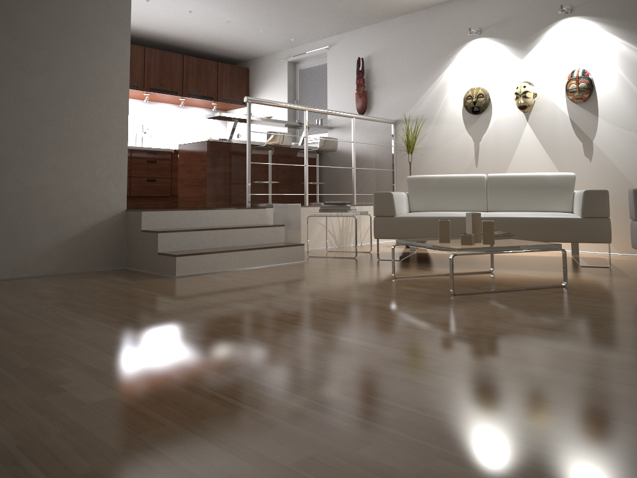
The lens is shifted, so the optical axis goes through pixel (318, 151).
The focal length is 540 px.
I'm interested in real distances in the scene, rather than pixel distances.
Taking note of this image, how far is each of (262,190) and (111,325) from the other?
4.59 metres

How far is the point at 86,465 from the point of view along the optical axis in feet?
3.55

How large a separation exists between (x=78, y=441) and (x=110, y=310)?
1497mm

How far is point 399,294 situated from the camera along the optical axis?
299 centimetres

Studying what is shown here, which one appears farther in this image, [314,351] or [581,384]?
[314,351]

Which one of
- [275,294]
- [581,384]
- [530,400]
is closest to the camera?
[530,400]

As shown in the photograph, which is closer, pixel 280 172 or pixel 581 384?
pixel 581 384

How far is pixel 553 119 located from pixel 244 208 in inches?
125

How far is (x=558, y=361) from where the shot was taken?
1744 mm

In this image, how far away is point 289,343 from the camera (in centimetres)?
199

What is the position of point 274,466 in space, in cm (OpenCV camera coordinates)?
(-9, 62, 107)

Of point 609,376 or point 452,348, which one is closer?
point 609,376

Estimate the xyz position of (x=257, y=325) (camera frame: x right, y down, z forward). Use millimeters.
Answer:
(-252, 724, 2267)

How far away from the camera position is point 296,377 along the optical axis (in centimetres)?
161

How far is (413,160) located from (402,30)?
64.7 inches

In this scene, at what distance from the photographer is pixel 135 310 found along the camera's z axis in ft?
8.49

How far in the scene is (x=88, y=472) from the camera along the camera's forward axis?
106 cm

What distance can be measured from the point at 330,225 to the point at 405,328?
12.0ft

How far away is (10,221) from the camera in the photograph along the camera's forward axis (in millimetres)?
3674

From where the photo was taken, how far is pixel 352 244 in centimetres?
608

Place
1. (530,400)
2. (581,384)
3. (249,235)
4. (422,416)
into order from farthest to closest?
(249,235)
(581,384)
(530,400)
(422,416)

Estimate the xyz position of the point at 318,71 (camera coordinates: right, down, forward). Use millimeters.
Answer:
(5, -1180, 8047)

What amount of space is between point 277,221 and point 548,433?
397cm
